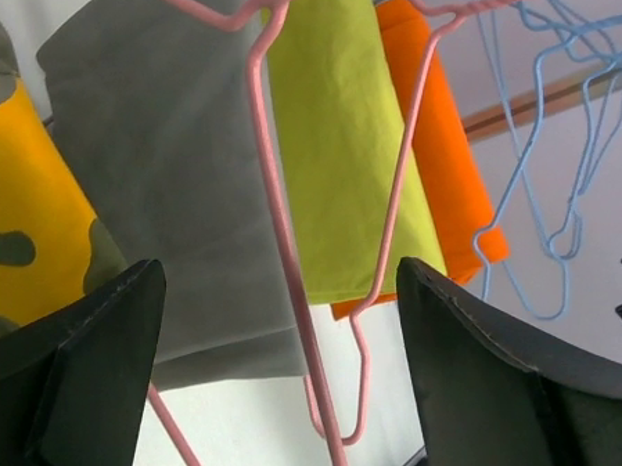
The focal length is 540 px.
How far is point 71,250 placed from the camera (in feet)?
0.668

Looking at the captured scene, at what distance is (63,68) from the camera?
39.5 centimetres

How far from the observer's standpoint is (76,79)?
0.390 metres

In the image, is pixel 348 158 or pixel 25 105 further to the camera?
pixel 348 158

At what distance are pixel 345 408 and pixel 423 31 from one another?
48.7cm

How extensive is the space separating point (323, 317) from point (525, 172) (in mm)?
411

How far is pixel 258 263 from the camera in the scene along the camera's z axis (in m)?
0.312

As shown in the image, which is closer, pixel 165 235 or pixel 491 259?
pixel 165 235

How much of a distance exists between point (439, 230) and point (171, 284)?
28.6 cm

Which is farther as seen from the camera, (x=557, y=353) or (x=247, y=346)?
(x=247, y=346)

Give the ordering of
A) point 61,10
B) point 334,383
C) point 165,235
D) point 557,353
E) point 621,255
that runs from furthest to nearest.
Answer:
point 621,255 > point 334,383 > point 61,10 > point 165,235 > point 557,353

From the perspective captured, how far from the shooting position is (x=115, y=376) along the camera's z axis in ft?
0.348

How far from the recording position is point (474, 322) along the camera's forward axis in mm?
98

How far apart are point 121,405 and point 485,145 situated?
35.01 inches

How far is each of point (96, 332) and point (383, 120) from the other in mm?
367

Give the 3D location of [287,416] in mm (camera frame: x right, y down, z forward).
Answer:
(-29, 220, 661)

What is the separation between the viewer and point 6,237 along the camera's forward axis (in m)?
0.211

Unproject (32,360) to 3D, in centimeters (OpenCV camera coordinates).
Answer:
(-4.1, 1.9, 7.8)

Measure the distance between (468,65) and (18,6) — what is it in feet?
2.240

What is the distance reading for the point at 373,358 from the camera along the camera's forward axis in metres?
0.812

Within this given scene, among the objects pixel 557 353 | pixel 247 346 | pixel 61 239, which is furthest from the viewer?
pixel 247 346

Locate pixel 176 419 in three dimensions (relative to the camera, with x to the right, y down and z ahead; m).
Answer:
(-0.136, 0.189, 0.549)

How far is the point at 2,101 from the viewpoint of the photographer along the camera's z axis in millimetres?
206
